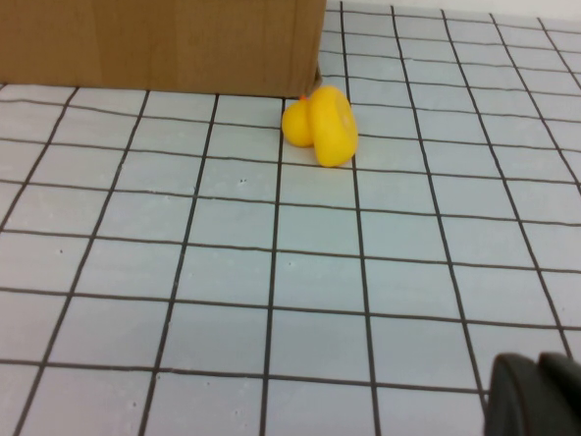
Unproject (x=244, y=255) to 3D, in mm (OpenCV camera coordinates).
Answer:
(-30, 25, 395)

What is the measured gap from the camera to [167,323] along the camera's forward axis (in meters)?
0.349

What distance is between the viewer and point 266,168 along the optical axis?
1.533 ft

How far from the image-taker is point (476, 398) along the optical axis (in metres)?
0.332

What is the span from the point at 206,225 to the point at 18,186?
5.45 inches

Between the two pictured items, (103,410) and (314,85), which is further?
(314,85)

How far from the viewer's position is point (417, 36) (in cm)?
66.7

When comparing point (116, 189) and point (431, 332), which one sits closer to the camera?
point (431, 332)

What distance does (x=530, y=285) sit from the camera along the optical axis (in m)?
0.400

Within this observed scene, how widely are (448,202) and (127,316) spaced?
252 millimetres

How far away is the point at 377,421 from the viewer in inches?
12.40

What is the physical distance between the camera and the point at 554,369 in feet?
0.344

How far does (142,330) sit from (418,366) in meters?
0.161

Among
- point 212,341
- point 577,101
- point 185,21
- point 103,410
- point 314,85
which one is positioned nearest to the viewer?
point 103,410

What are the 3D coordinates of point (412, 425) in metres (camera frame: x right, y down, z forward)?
(0.065, 0.111, 0.315)

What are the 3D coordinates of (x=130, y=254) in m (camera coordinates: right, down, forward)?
(-0.104, 0.024, 0.387)

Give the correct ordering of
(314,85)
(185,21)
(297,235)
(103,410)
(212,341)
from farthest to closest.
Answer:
1. (314,85)
2. (185,21)
3. (297,235)
4. (212,341)
5. (103,410)

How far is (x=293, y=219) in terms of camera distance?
16.78 inches

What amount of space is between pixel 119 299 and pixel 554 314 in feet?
0.898

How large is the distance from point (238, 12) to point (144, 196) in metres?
0.168

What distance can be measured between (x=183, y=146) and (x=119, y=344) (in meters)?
0.191

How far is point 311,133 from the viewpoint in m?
0.476
